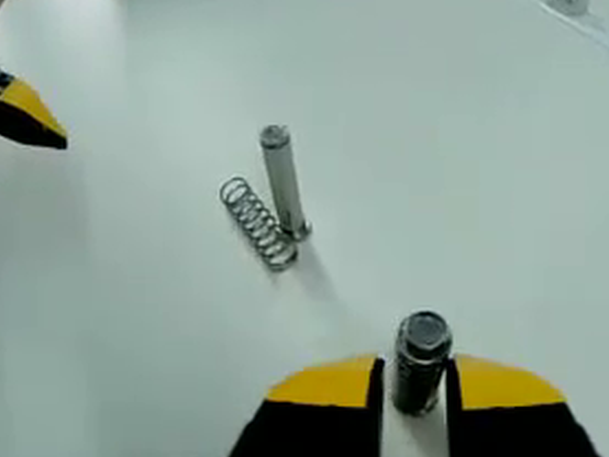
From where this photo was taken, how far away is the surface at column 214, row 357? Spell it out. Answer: Eighteen centimetres.
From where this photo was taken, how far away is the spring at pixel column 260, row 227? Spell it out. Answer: Twenty-two centimetres.
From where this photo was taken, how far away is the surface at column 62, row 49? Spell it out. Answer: Thirty-eight centimetres.
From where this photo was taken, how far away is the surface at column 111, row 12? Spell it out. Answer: Forty-two centimetres.
